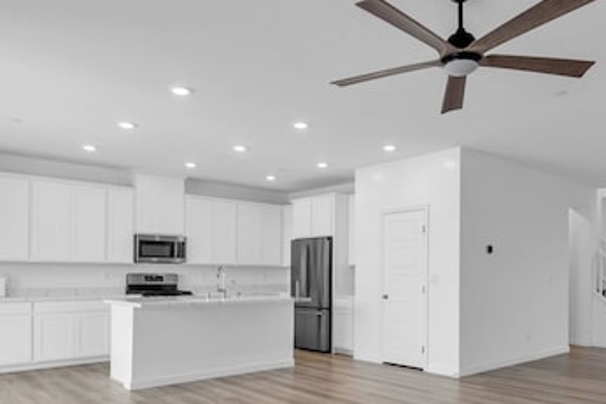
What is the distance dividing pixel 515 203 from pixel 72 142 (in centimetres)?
567

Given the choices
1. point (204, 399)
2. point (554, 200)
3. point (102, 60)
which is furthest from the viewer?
point (554, 200)

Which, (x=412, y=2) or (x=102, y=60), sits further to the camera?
(x=102, y=60)

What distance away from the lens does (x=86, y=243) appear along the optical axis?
23.9 feet

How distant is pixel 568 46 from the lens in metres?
3.27

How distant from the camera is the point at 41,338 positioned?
6.52 metres

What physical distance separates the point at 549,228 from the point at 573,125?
108 inches

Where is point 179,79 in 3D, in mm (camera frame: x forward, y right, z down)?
(4235, -943, -928)

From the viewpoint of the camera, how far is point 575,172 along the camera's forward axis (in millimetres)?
7171

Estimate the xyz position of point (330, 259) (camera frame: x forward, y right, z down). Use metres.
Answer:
(7.81, 0.45, 0.93)

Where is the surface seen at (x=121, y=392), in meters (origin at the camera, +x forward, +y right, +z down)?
(5.20, -1.87, 2.00)

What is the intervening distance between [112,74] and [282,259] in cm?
563

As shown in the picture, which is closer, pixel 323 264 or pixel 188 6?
pixel 188 6

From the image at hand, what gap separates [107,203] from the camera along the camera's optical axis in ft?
24.7

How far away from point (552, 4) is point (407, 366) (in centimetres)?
510

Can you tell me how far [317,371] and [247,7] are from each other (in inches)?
179

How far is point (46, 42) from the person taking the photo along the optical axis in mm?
3656

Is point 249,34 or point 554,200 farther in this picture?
point 554,200

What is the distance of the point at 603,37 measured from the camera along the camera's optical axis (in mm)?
3174

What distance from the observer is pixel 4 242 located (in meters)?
6.72

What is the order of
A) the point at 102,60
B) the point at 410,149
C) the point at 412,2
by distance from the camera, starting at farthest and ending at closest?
the point at 410,149
the point at 102,60
the point at 412,2

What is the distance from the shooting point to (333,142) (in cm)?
596

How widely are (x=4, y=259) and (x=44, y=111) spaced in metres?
2.55
